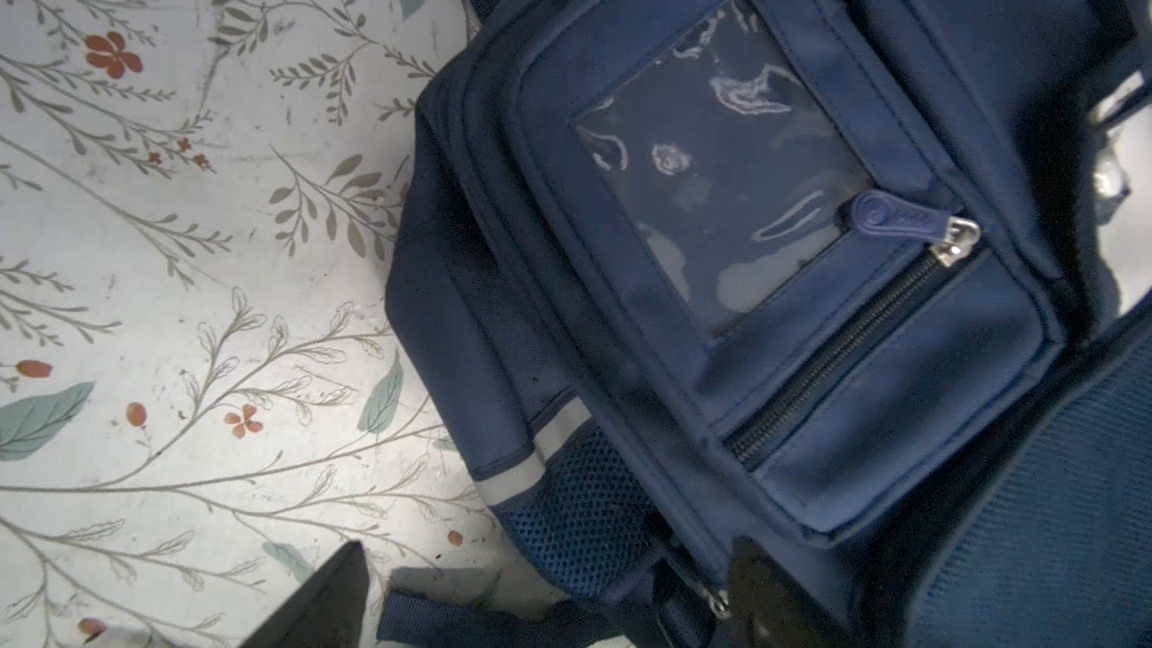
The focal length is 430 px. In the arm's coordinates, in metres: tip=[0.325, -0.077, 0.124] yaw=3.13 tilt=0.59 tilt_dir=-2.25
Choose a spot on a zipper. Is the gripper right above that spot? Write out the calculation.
Zipper: at (884, 215)
Going straight down, the gripper lands at: (464, 458)
Offset right in the image ~ 0.118 m
Offset up in the image ~ 0.081 m
Image right, in the arm's axes = (cos(yaw), sin(yaw)) = (cos(3.13), sin(3.13)) = (-1.000, 0.012)
Image up, in the arm's axes = (-sin(yaw), cos(yaw)) = (-0.012, -1.000)
Move = offset right * image right + offset up * image up = 0.118 * (-1.000, 0.012) + 0.081 * (-0.012, -1.000) = (-0.119, -0.080) m
Target = tip + move = (0.325, -0.077) + (-0.119, -0.080) = (0.206, -0.157) m
Length of the move = sqrt((-0.119)**2 + (-0.080)**2) = 0.143 m
Lined up (within 0.02 m)? 0.143 >= 0.02, so no
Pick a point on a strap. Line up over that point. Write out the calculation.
Strap: at (475, 634)
Going straight down, the gripper lands at: (464, 458)
Offset right in the image ~ 0.011 m
Offset up in the image ~ -0.084 m
Image right, in the arm's axes = (cos(yaw), sin(yaw)) = (cos(3.13), sin(3.13)) = (-1.000, 0.012)
Image up, in the arm's axes = (-sin(yaw), cos(yaw)) = (-0.012, -1.000)
Move = offset right * image right + offset up * image up = 0.011 * (-1.000, 0.012) + (-0.084) * (-0.012, -1.000) = (-0.010, 0.084) m
Target = tip + move = (0.325, -0.077) + (-0.010, 0.084) = (0.315, 0.007) m
Length of the move = sqrt((-0.010)**2 + 0.084**2) = 0.085 m
Lined up before the move (within 0.02 m)? 0.085 >= 0.02, so no
